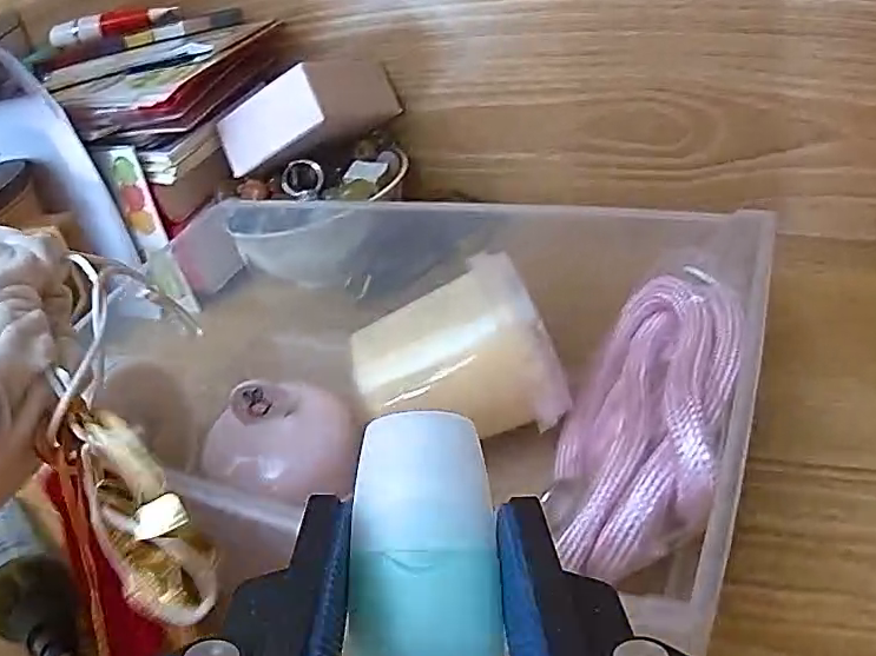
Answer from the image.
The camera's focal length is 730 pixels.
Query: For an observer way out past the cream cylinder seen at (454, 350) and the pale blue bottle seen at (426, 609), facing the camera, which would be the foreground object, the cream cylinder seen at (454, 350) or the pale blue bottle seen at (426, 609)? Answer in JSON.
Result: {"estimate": "the cream cylinder"}
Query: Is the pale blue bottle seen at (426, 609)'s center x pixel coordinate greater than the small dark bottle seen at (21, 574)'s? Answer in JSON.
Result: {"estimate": "yes"}
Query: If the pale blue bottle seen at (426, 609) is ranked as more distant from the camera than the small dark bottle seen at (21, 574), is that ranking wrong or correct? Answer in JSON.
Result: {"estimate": "wrong"}
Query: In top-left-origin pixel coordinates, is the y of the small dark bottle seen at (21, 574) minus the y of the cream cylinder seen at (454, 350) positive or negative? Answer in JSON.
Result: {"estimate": "positive"}
